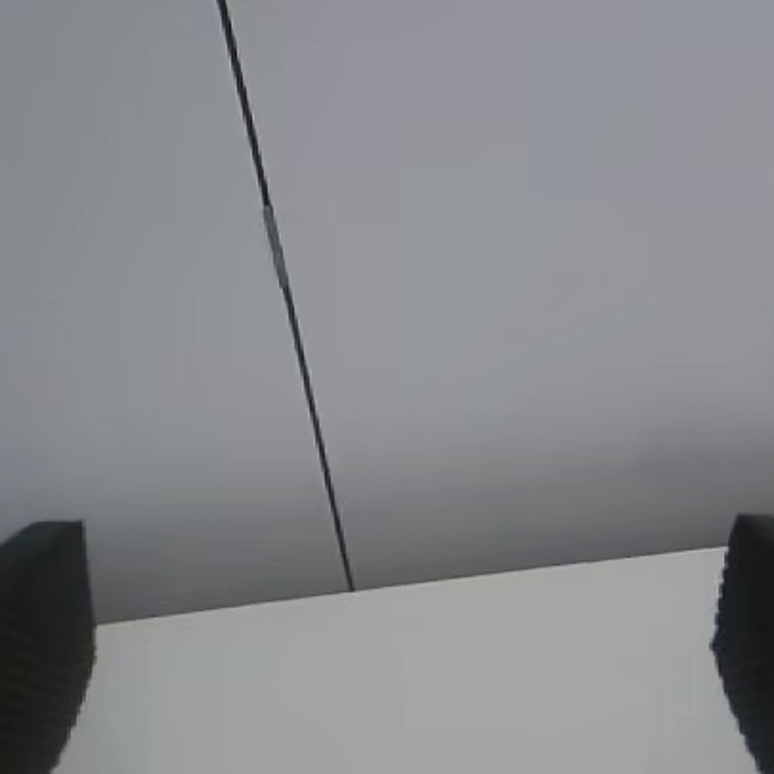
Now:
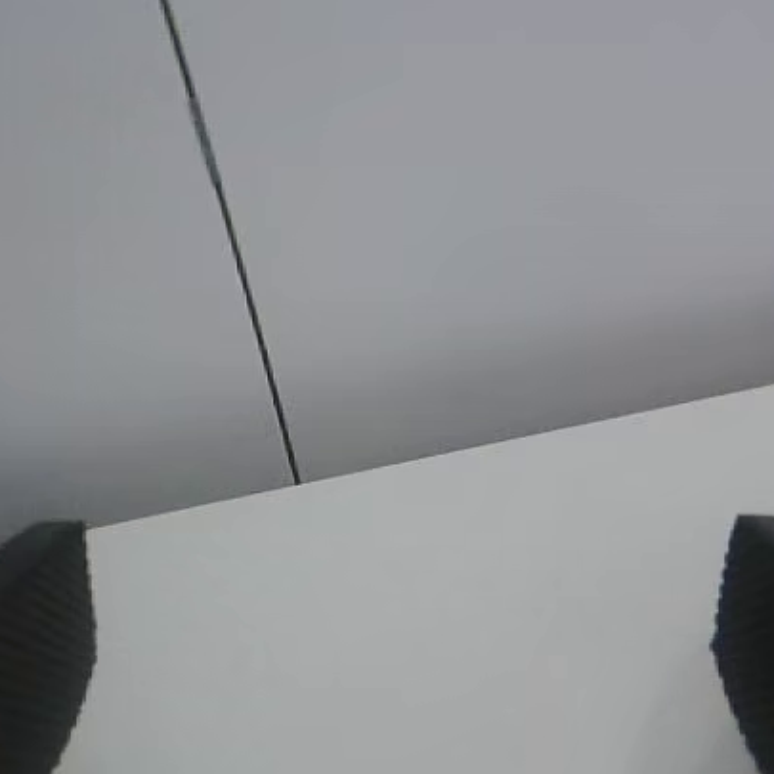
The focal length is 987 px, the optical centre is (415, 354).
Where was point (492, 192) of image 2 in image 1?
[572, 312]
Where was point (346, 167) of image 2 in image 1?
[419, 283]
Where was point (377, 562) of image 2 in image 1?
[420, 728]
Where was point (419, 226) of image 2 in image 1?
[492, 342]
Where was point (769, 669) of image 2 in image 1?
on the gripper
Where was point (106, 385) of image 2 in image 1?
[161, 476]
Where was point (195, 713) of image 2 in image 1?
out of view
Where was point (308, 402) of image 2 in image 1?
[365, 501]
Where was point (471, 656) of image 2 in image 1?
out of view
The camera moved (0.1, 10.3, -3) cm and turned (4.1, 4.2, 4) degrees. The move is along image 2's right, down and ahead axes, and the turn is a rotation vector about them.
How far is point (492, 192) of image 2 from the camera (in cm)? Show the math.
Match in image 1: (572, 312)
Lens distortion: small
Corrected for the turn = (572, 312) rotated by (-4.1, -4.2, -4) degrees = (498, 374)
Shift in y = 374 - 192 = 182 px
Pixels from centre = 374 - 354 = 20 px
Depth = (focal length * move down - pixels from centre * move ahead) / shift = (987 * 10.3 - 20 * (-3)) / 182 = (10166.1 - (-60)) / 182 = 10226.1 / 182 = 56.2 cm
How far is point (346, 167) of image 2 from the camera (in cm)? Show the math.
Match in image 1: (419, 283)
Lens distortion: small
Corrected for the turn = (419, 283) rotated by (-4.1, -4.2, -4) degrees = (344, 356)
Shift in y = 356 - 167 = 189 px
Pixels from centre = 356 - 354 = 2 px
Depth = (focal length * move down - pixels from centre * move ahead) / shift = (987 * 10.3 - 2 * (-3)) / 189 = (10166.1 - (-6)) / 189 = 10172.1 / 189 = 53.8 cm
